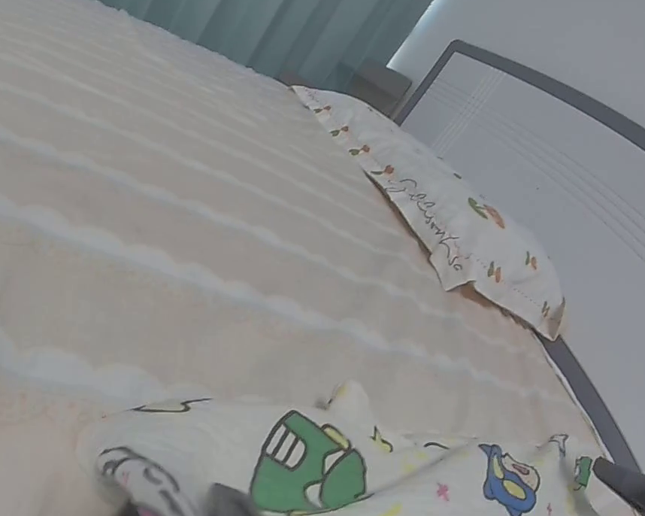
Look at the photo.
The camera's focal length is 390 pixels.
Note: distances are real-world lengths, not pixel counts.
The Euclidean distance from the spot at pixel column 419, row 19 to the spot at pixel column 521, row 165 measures 36.0 in.
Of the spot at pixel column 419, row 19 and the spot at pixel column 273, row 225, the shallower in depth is the spot at pixel column 273, row 225.
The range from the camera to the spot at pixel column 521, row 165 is 37.9 in.
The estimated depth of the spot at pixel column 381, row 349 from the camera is 11.0 in.
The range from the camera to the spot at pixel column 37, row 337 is 4.4 in.
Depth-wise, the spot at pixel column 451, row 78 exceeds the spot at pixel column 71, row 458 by 45.8 in.
